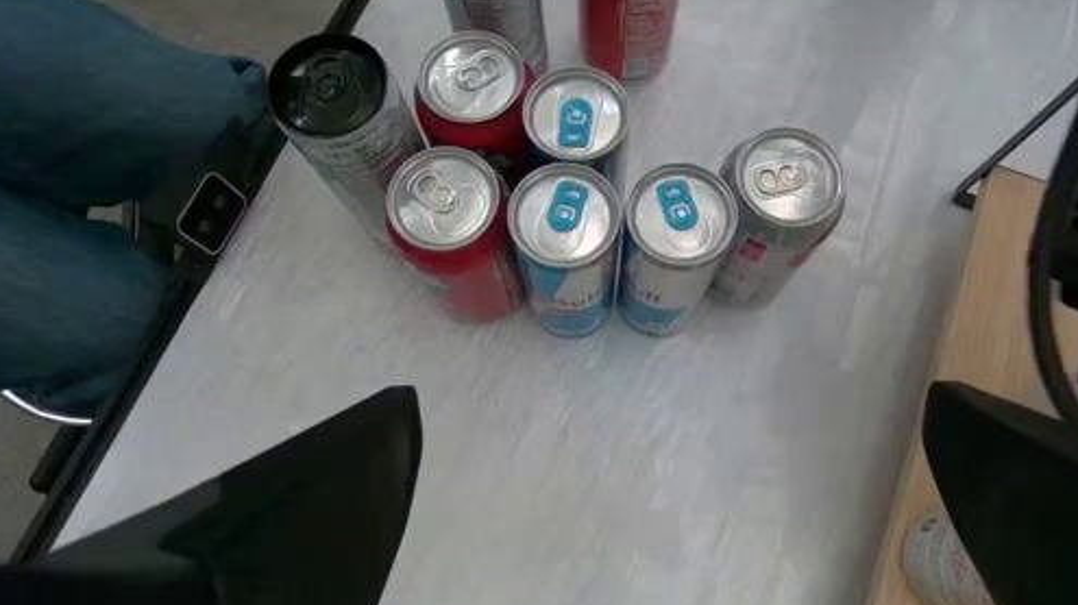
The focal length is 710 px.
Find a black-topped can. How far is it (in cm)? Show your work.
Position in the image: (340, 112)
Opposite edges: (314, 165), (400, 95)
Apparent size = sqrt((400 - 314)^2 + (165 - 95)^2) = 111 px
True size ≈ 5.2 cm
Depth = focal length * true size / apparent size = 710 * 5.2 / 111 = 33.3 cm
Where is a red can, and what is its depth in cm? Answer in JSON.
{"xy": [626, 25], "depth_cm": 42.6}
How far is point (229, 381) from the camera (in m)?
0.44
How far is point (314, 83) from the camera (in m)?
0.32
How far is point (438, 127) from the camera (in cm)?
35.4
